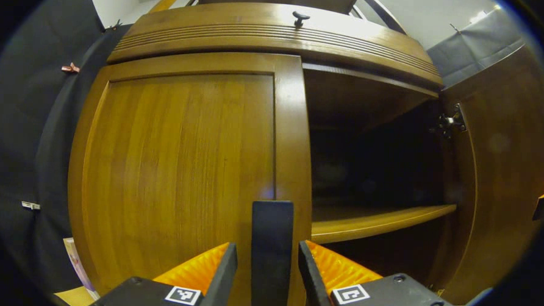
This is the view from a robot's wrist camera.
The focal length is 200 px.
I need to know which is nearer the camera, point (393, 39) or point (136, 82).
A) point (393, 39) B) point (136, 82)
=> B
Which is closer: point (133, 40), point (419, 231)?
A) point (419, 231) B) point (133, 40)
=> B
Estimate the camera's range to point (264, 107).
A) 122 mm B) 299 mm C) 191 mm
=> C
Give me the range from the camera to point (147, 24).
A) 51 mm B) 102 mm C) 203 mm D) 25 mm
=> C
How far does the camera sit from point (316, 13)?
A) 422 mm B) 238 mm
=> B
